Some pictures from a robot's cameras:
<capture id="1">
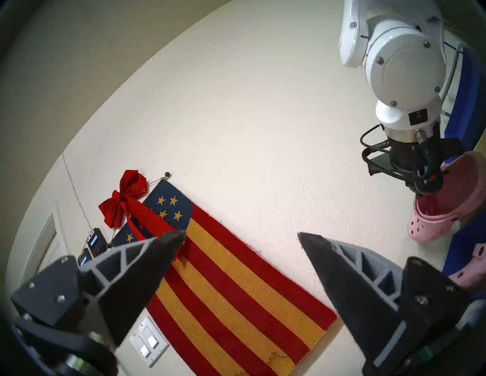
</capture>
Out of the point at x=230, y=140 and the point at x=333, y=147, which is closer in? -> the point at x=333, y=147
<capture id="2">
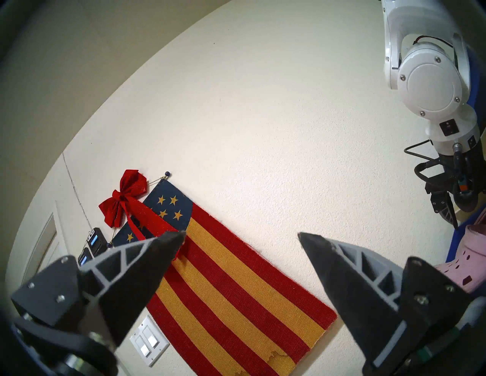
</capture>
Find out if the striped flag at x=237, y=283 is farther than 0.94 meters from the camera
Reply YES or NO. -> NO
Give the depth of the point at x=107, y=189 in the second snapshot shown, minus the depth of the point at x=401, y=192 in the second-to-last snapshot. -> 0.416 meters
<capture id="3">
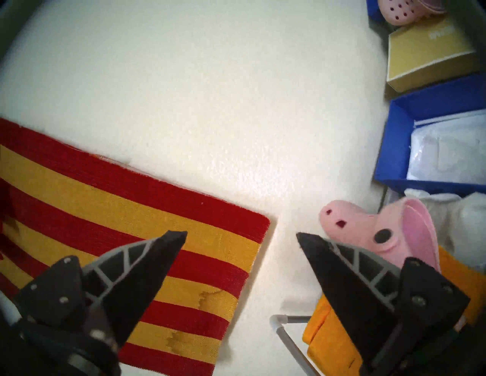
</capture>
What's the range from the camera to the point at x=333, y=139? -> around 0.343 meters
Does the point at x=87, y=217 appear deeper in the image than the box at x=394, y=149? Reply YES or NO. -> NO
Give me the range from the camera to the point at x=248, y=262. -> around 0.294 meters
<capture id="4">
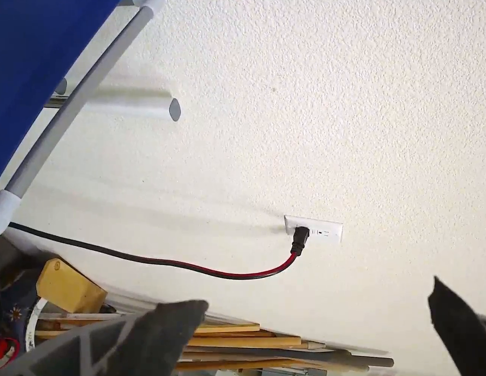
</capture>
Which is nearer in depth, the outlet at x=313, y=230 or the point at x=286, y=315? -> the outlet at x=313, y=230
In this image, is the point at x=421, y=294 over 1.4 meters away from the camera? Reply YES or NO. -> NO
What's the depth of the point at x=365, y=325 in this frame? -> around 1.088 meters
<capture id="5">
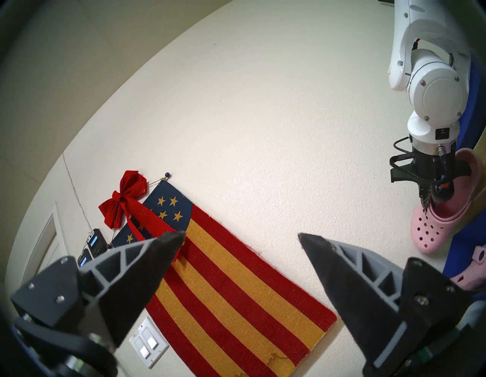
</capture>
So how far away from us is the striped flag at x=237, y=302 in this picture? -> around 0.444 meters
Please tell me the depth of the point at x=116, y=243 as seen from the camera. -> around 0.660 meters
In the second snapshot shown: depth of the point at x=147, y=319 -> around 0.490 meters
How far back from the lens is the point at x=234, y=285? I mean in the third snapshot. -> around 0.295 meters
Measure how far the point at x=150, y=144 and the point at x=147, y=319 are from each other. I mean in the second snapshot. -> around 0.750 meters
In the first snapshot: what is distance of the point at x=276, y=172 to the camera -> around 0.587 meters
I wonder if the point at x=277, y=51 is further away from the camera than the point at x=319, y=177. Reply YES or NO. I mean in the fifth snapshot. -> YES
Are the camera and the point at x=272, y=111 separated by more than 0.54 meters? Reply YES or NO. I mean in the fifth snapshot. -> YES
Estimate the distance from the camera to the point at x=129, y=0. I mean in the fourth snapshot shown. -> around 0.376 meters
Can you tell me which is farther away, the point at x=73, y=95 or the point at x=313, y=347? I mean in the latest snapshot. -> the point at x=73, y=95
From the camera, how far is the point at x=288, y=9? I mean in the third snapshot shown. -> around 0.299 meters
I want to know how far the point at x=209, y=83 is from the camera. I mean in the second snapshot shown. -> around 0.968 meters
